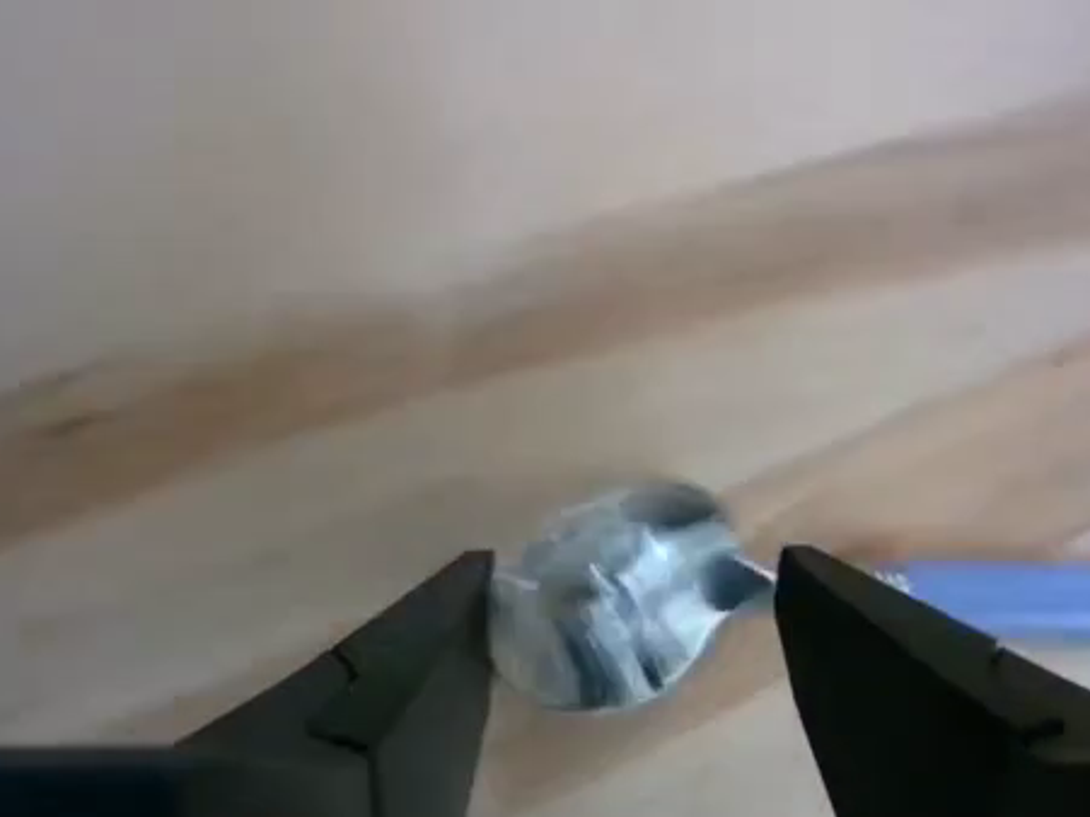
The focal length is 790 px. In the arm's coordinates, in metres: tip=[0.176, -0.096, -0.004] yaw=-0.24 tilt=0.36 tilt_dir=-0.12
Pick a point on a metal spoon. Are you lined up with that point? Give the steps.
Metal spoon: at (617, 593)
Where the gripper would land: (640, 579)
Error right in the picture ≈ -0.007 m
Error up in the picture ≈ 0.002 m
Picture right, in the arm's axes = (cos(yaw), sin(yaw)) = (cos(-0.24), sin(-0.24)) = (0.971, -0.238)
Picture up, in the arm's axes = (-sin(yaw), cos(yaw)) = (0.238, 0.971)
Move = error right · picture right + error up · picture up = -0.007 · (0.971, -0.238) + 0.002 · (0.238, 0.971) = (-0.006, 0.004) m
New position = tip + move = (0.176, -0.096) + (-0.006, 0.004) = (0.170, -0.092) m
Length of the move = √((-0.006)² + 0.004²) = 0.007 m
Lined up (within 0.02 m)? 0.007 < 0.02, so yes
